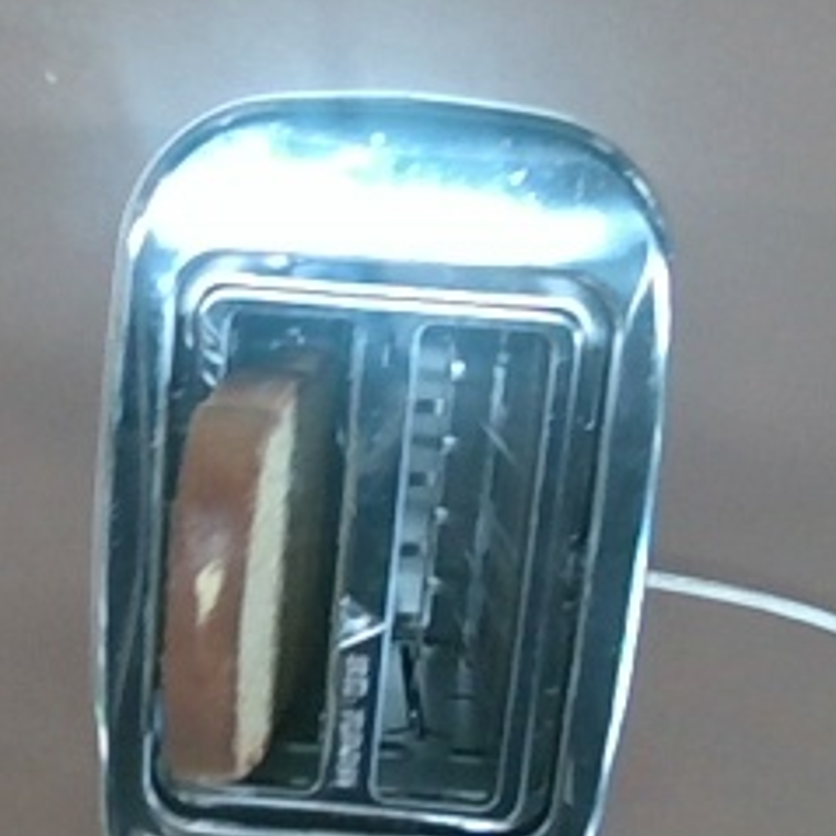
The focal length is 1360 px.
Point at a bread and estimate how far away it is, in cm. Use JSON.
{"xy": [250, 529], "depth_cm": 32.9}
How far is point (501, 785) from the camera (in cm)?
39.7
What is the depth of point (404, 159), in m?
0.353
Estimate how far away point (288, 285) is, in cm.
36.3
